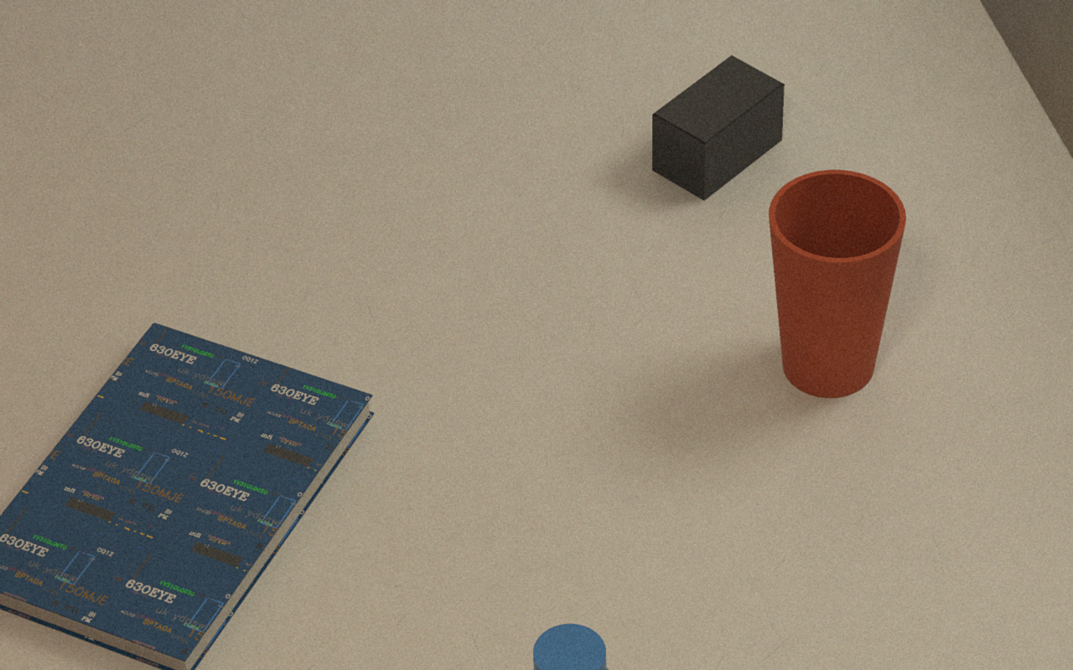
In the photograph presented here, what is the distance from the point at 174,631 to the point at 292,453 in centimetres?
11.9

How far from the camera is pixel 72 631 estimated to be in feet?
4.552

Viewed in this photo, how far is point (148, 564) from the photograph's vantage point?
1.398 m

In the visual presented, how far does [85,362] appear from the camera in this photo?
1.513 m

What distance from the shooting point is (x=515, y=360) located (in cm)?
150.6

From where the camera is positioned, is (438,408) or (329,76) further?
(329,76)

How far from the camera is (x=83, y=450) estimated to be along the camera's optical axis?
145.1 centimetres

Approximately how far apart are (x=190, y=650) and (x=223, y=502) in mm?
90

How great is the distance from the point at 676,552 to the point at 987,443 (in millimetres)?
166

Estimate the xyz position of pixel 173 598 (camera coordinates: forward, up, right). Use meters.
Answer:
(1.383, -0.121, -0.167)

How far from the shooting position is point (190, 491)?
4.693ft

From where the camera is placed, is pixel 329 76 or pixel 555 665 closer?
pixel 555 665

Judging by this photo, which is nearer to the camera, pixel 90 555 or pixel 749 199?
pixel 90 555

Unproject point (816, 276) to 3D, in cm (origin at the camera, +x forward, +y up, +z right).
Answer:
(141.4, 2.7, 13.2)

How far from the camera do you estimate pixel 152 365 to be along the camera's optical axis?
149.1 cm

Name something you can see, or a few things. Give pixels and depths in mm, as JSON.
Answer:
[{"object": "cup", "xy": [833, 291], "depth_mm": 1419}]

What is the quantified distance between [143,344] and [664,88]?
33.6 centimetres

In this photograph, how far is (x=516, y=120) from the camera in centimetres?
163.6
